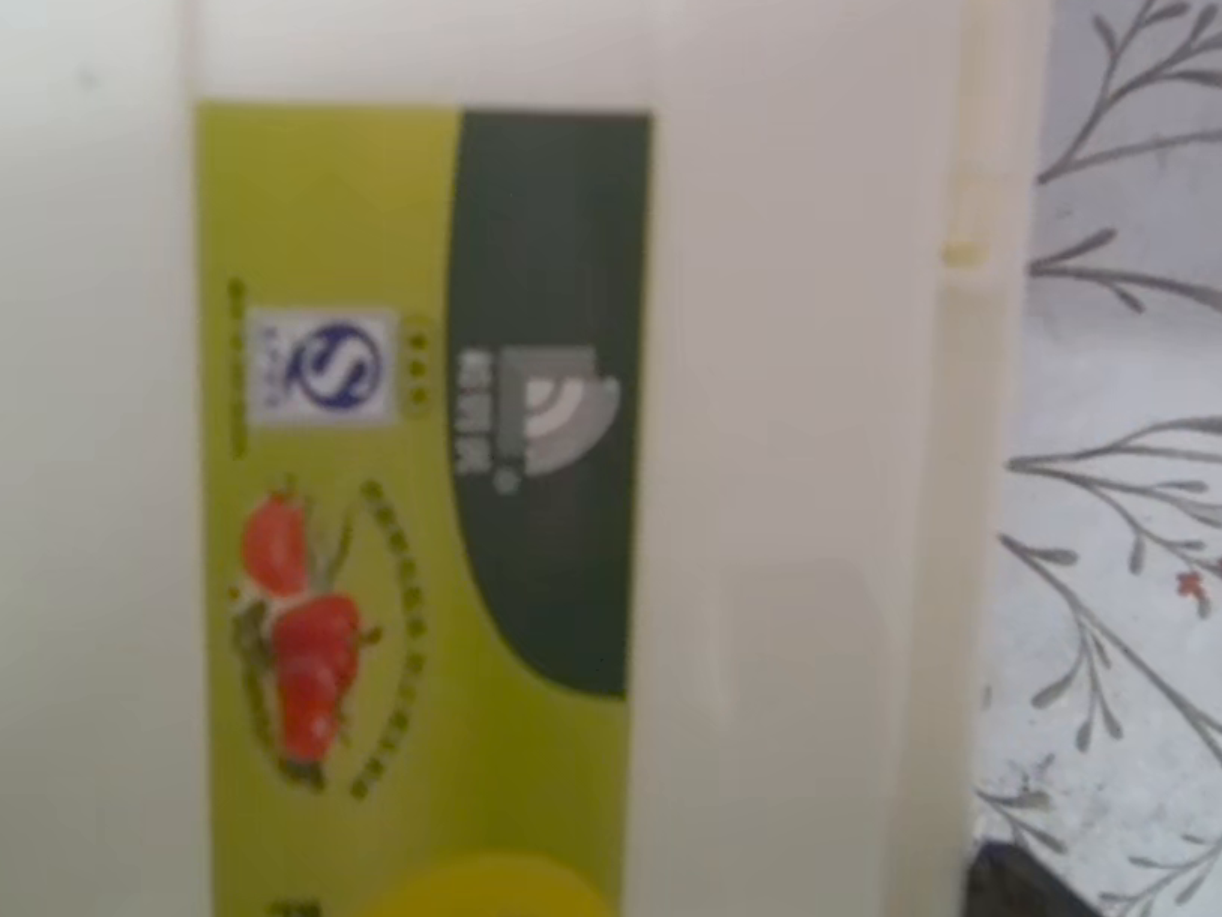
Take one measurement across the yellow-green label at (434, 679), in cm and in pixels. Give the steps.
True size ≈ 3.0 cm
Edges: (207, 679), (626, 679)
Apparent size = 626 − 207 = 419 px
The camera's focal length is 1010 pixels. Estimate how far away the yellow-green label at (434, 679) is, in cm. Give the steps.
Depth = focal length × true size / apparent size = 1010 × 3.0 / 419 = 7.2 cm
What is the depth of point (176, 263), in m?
0.07
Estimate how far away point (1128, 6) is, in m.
0.15
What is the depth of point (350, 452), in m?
0.07
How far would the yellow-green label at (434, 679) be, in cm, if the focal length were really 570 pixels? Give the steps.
Depth = focal length × true size / apparent size = 570 × 3.0 / 419 = 4.1 cm
